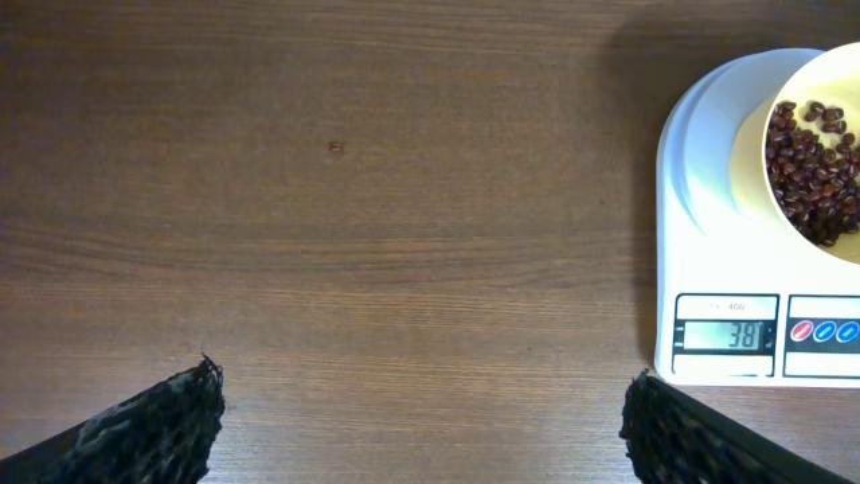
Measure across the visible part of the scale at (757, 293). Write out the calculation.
Real span: about 21.7 cm
Edges: (757, 54), (757, 385)
Apparent span = 385 - 54 = 331 px
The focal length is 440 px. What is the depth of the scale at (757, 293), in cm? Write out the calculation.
Depth = focal length * real span / apparent span = 440 * 21.7 / 331 = 28.8 cm
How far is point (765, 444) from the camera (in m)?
0.065
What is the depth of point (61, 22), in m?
0.325
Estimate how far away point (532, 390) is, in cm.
30.5
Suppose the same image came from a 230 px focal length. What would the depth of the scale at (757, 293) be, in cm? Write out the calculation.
Depth = focal length * real span / apparent span = 230 * 21.7 / 331 = 15.1 cm
